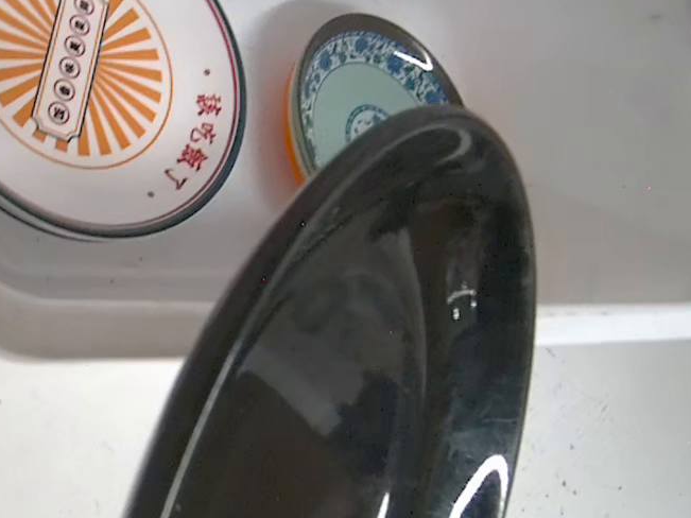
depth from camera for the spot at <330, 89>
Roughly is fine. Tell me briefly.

The distance from the camera to the spot at <330, 89> is 456 mm.

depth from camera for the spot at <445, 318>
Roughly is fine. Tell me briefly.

The distance from the camera to the spot at <445, 318> is 180 mm.

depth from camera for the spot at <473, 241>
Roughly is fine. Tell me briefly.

The distance from the camera to the spot at <473, 241> is 172 mm.

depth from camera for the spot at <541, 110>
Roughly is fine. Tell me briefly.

The distance from the camera to the spot at <541, 110> is 507 mm.

